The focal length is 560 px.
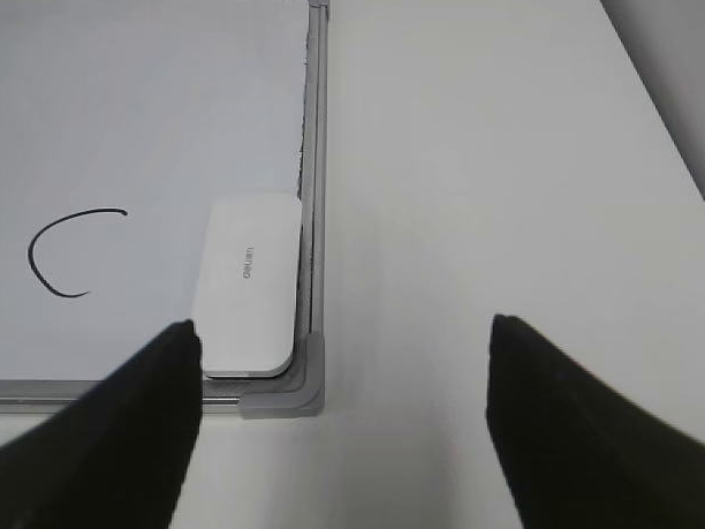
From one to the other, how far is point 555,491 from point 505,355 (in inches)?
1.03

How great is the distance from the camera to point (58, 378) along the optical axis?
1.127ft

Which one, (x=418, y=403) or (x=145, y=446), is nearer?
(x=145, y=446)

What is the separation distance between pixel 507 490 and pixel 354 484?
0.08 metres

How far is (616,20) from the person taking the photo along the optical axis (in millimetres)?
569

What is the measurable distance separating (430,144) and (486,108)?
6.9cm

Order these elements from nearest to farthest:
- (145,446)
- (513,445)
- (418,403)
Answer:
1. (145,446)
2. (513,445)
3. (418,403)

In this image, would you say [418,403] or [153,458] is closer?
[153,458]

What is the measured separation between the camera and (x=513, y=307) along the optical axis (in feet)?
1.26

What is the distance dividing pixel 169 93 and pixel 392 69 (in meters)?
0.20

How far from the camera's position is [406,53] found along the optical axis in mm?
530

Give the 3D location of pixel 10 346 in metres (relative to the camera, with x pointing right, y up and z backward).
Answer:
(-0.211, -0.050, -0.354)

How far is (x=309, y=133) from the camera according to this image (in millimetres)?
458

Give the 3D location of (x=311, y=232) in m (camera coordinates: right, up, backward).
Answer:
(-0.029, 0.023, -0.405)

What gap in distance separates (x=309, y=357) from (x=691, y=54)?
41.1 centimetres

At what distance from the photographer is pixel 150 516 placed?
0.09 m

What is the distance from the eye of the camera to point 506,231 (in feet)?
1.37

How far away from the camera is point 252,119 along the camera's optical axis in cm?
47.0

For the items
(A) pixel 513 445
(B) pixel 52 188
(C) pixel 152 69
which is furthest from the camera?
(C) pixel 152 69

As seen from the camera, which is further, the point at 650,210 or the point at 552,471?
the point at 650,210

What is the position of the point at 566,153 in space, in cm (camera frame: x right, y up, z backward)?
(17.4, 9.1, -46.1)

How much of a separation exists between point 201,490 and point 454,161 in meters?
0.30

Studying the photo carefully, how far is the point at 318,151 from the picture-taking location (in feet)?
1.48
